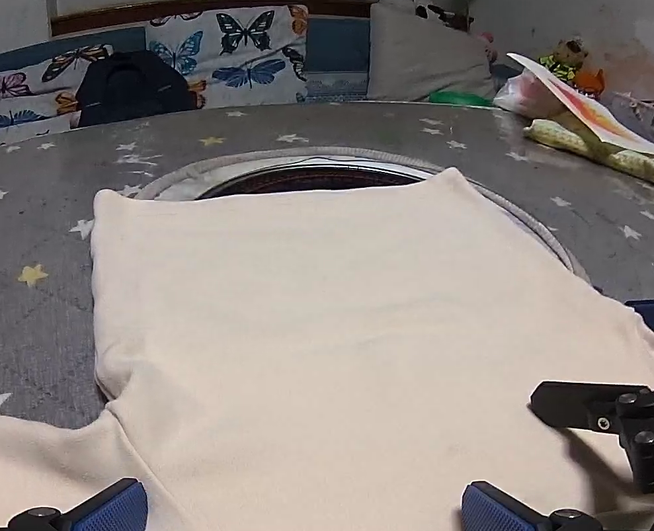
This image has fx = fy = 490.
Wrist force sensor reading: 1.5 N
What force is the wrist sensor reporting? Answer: 1.5 N
Please verify whether the lens is less than 30 cm from the surface at <34, 412>. Yes or no? Answer: yes
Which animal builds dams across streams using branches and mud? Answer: Beavers build dams across streams using branches and mud.
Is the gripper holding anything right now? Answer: The gripper doesn't appear to be holding anything, though its parts are over or close to the cream cloth.
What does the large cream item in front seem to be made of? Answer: Soft fabric
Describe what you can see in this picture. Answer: A cream garment is spread out on a grey surface patterned with stars, with a rounded, pale-rimmed item partly visible behind it. Farther back are cushions, some printed with butterflies, along with a black item and a few colourful things on the right. Black and blue gripper parts show along the bottom and right edges.
